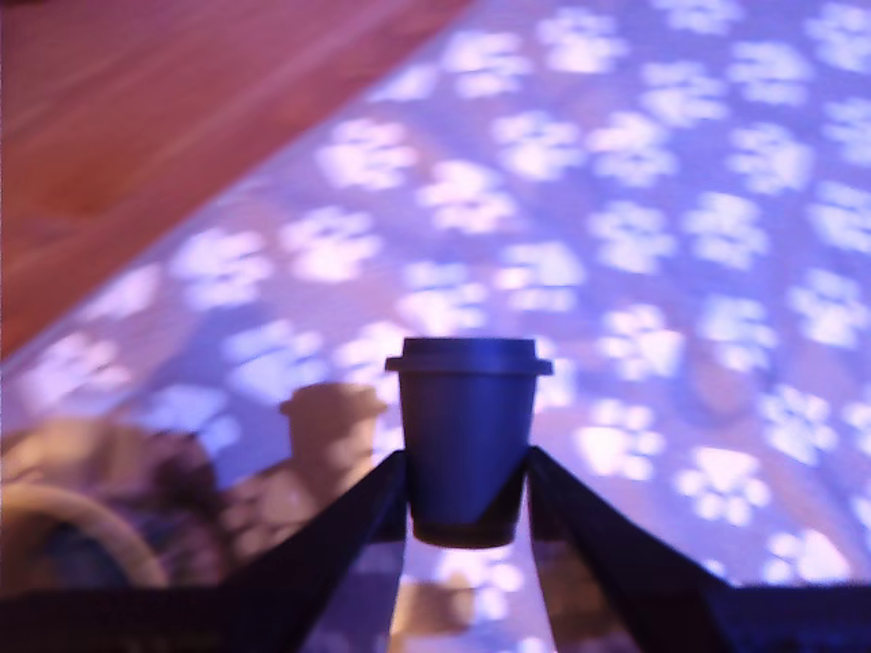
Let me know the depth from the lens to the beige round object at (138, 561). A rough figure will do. 15 cm.
